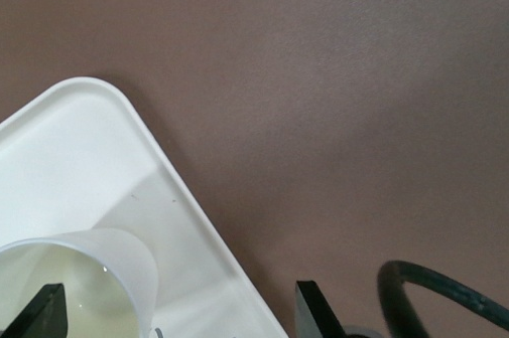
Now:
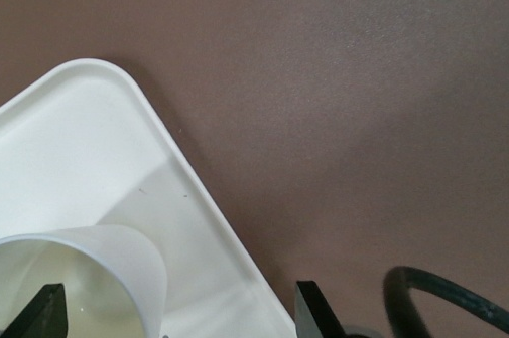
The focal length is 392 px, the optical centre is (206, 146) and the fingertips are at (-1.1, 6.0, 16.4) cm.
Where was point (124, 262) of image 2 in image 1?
[119, 261]
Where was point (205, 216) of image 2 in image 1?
[191, 219]
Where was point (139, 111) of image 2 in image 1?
[130, 124]
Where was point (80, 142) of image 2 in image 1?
[76, 153]
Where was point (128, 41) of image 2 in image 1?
[120, 60]
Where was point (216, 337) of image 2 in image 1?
[203, 329]
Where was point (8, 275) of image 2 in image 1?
[16, 275]
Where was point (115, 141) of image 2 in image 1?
[109, 152]
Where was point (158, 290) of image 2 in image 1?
[150, 287]
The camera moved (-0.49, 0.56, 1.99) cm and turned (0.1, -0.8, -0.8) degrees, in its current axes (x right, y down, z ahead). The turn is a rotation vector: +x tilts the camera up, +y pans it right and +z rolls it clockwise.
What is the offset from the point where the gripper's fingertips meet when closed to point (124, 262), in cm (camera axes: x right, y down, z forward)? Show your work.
Match in image 1: (119, 261)
Lens distortion: small
Without the rotation = (119, 261) rotated by (-0.1, 0.8, 0.8) degrees = (123, 260)
Shift in y = 260 - 262 = -2 px, too small to triangulate
Depth by eye ~ 15.9 cm
Right of the camera = (x - centre x) * depth / focal length = (124 - 206) * 15.9 / 392 = -3.3 cm
Down from the camera = (y - centre y) * depth / focal length = (262 - 146) * 15.9 / 392 = 4.7 cm
Offset = (right, down, depth) - fingertips = (-3.3, 4.7, 15.9) - (-1.1, 6.0, 16.4) = (-2.2, -1.3, -0.5) cm
Between the fingers? maybe
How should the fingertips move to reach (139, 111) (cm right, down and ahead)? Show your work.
Match in image 1: (130, 124)
Lens distortion: small
Without the rotation = (130, 124) rotated by (-0.1, 0.8, 0.8) degrees = (136, 124)
Shift in y = 124 - 111 = 13 px
Pixels from centre = 124 - 146 = -22 px
Depth = (focal length * move down - pixels from centre * move ahead) / shift = (392 * 0.56 - (-22) * 1.99) / 13 = (219.52 - (-43.78)) / 13 = 263.3 / 13 = 20.3 cm
Right of the camera = (x - centre x) * depth / focal length = (139 - 206) * 20.3 / 392 = -3.5 cm
Down from the camera = (y - centre y) * depth / focal length = (111 - 146) * 20.3 / 392 = -1.8 cm
Offset = (right, down, depth) - fingertips = (-3.5, -1.8, 20.3) - (-1.1, 6.0, 16.4) = (-2.4, -7.8, 3.9) cm
Between the fingers? no
